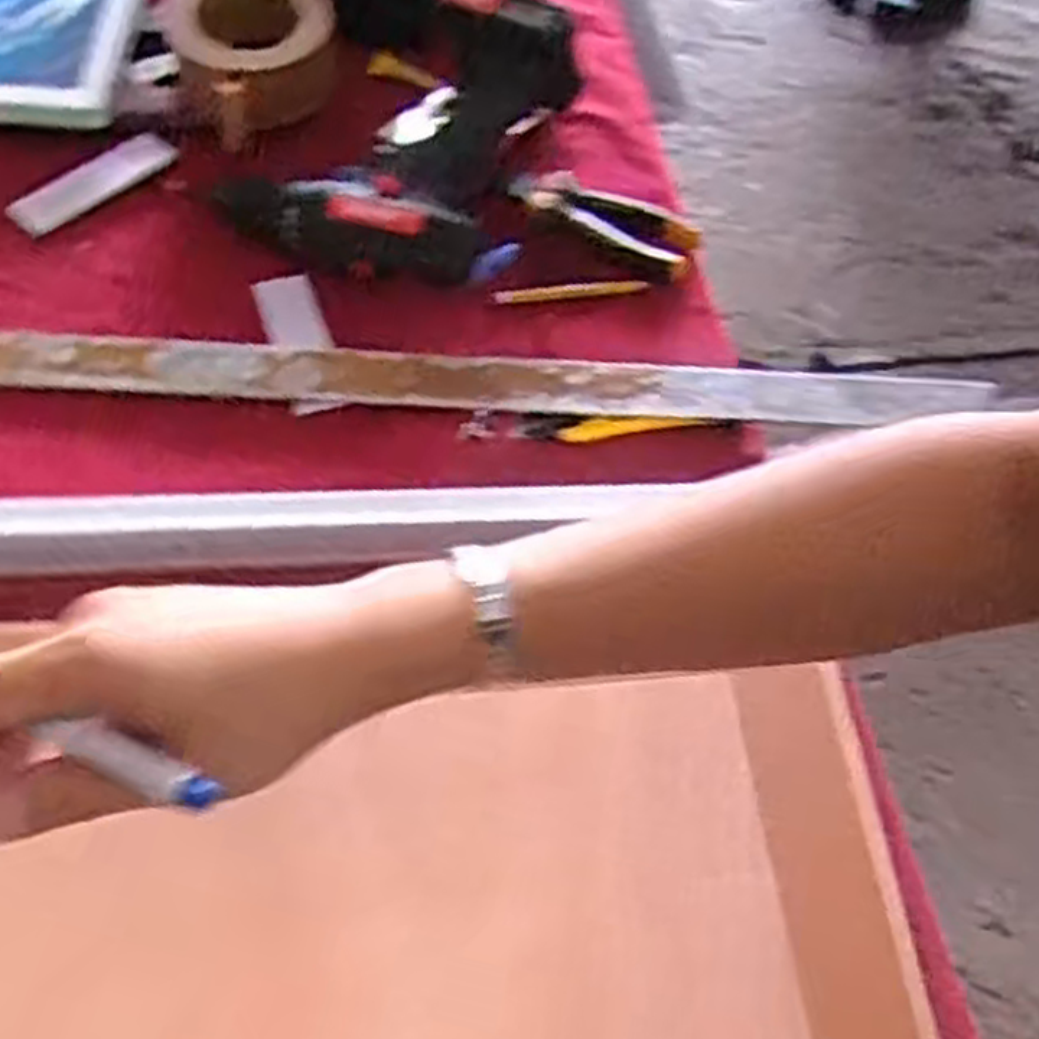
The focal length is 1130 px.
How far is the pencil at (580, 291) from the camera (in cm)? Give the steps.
Edges: (489, 299), (649, 286)
Physical size parallel to the image plane ≈ 10.9 cm
Apparent size = √((649 − 489)² + (299 − 286)²) = 161 px
Distance = focal length × physical size ÷ apparent size = 1130 × 10.9 ÷ 161 = 76.5 cm
